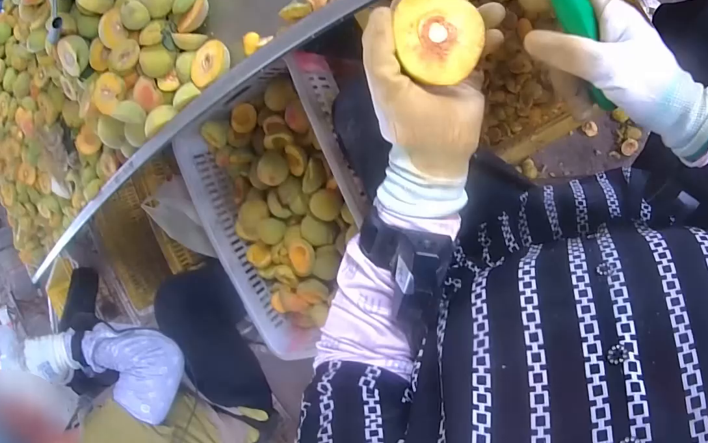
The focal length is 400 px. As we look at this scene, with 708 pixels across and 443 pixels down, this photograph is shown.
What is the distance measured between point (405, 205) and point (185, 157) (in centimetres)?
64.2

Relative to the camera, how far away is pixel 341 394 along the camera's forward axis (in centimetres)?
26.3

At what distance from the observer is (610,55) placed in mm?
177

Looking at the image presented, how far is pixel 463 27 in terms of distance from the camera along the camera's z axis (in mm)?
238

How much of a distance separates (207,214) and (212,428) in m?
0.47

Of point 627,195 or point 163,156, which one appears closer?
point 627,195

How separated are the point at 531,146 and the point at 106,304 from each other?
1.66 meters

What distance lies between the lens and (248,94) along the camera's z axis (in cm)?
71.6

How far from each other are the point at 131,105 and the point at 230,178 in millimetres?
379

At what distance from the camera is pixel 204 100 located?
0.49 meters

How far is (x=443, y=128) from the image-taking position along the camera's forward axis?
25.6cm

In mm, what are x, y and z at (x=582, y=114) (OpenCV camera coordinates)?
(150, -72, 227)

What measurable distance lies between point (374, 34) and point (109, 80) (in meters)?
0.50

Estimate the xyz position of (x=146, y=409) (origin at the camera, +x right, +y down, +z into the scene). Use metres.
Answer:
(-0.383, 0.320, 0.574)

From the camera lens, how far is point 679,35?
0.881ft

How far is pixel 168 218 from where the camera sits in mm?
917

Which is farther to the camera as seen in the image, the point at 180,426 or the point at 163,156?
the point at 163,156

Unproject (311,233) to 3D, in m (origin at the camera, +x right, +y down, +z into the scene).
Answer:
(-0.080, 0.023, 0.740)

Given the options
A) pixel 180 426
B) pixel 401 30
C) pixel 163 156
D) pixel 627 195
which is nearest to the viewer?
pixel 401 30

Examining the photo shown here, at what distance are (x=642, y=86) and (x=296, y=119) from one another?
58.7 centimetres

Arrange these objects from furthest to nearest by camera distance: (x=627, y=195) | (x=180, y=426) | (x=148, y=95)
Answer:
(x=180, y=426) > (x=148, y=95) > (x=627, y=195)

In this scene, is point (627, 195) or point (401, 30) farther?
point (627, 195)

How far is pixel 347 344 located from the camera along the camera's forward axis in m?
0.30
